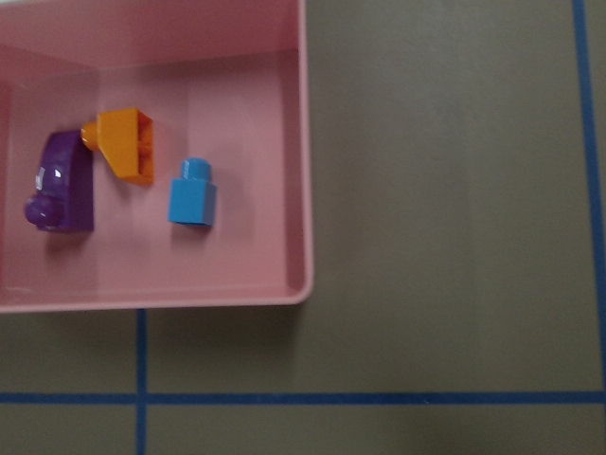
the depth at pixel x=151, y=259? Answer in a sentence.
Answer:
Pixel x=151, y=259 has a depth from the camera of 40.5 centimetres.
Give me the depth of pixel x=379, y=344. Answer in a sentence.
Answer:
Pixel x=379, y=344 appears at a camera distance of 37.3 centimetres.
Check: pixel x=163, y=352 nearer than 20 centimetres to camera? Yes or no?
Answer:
No.
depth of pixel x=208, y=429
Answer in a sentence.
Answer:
The range from the camera to pixel x=208, y=429 is 38.3 centimetres.
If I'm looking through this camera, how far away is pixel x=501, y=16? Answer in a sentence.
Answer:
The camera sees pixel x=501, y=16 at a depth of 38.9 centimetres.
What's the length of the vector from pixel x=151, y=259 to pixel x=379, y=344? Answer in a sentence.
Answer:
Going straight from pixel x=151, y=259 to pixel x=379, y=344 covers 22.0 centimetres.
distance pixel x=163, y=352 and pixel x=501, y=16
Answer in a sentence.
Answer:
The real-world distance between pixel x=163, y=352 and pixel x=501, y=16 is approximately 42.7 centimetres.
